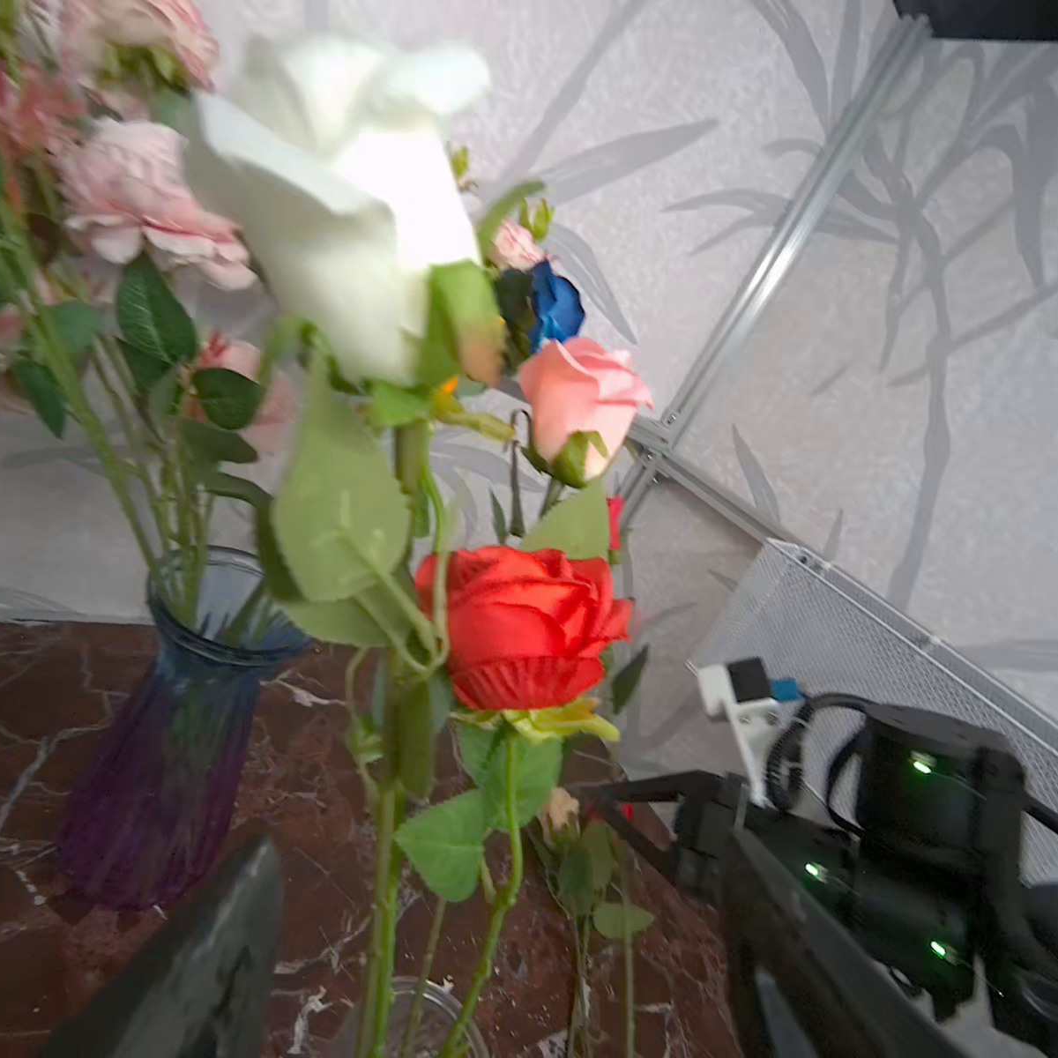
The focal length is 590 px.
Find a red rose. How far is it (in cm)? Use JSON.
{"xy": [538, 614], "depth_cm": 19.3}
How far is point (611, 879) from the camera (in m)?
0.65
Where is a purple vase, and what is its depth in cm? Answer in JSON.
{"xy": [150, 806], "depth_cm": 37.1}
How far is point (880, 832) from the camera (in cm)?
31.3
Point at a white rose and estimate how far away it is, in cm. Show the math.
Pixel: (320, 160)
Edges: (203, 200), (465, 213)
Size in pixels = sqrt((465 - 203)^2 + (213 - 200)^2) = 262 px
True size ≈ 4.4 cm
Depth = focal length * true size / size in pixels = 590 * 4.4 / 262 = 9.9 cm
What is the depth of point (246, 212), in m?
0.10
